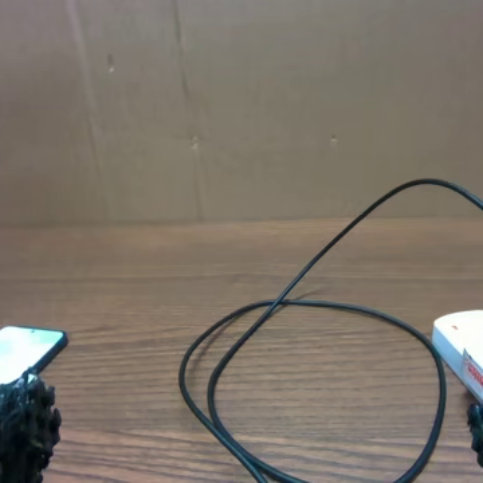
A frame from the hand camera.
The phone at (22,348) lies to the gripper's left.
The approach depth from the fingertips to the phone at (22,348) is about 24.4 cm.
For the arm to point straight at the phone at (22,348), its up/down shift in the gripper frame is 18.3 cm down.
